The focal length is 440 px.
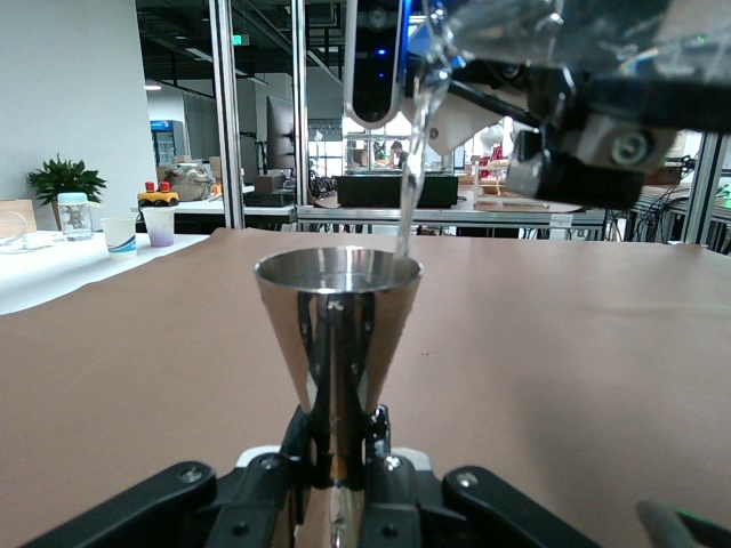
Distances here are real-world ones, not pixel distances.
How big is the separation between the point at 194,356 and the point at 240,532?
41.2 cm

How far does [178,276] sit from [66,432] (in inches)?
17.90

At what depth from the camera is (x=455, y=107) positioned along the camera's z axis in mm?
234

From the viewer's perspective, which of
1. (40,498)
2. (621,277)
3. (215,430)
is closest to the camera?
(40,498)

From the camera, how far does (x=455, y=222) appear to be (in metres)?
1.706

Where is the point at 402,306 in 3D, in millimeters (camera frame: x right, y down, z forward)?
(8, 6, 104)

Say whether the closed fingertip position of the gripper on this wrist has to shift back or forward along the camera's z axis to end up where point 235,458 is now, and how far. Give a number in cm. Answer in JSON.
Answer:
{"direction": "forward", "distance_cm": 14.5}

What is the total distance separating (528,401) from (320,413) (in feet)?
1.044

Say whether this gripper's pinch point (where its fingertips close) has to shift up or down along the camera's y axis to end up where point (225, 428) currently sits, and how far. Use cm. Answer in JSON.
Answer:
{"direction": "down", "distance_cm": 5.4}

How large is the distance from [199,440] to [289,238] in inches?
32.17

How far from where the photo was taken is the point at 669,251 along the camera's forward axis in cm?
96.8

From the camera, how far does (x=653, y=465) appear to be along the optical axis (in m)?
0.303

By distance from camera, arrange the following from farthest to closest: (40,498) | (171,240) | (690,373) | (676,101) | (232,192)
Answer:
(232,192), (171,240), (690,373), (40,498), (676,101)

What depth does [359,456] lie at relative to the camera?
0.402 ft

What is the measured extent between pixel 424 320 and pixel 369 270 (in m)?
0.446

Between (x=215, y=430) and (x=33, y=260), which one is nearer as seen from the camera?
(x=215, y=430)

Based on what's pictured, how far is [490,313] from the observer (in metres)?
0.592

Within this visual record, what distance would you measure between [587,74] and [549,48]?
0.015m

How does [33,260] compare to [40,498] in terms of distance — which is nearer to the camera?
[40,498]

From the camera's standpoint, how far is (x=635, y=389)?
400 mm

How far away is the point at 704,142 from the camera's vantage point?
1014mm

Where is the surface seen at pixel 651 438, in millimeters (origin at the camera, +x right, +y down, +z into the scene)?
(213, 121, 331)

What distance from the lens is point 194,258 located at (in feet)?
2.943

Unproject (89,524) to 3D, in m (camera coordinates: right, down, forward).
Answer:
(-0.059, 0.052, 0.093)

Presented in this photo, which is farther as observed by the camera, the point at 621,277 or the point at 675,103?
the point at 621,277

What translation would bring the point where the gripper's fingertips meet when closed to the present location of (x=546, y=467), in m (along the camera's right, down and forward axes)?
(0.131, 0.067, 0.136)

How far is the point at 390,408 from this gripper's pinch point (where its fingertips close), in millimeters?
214
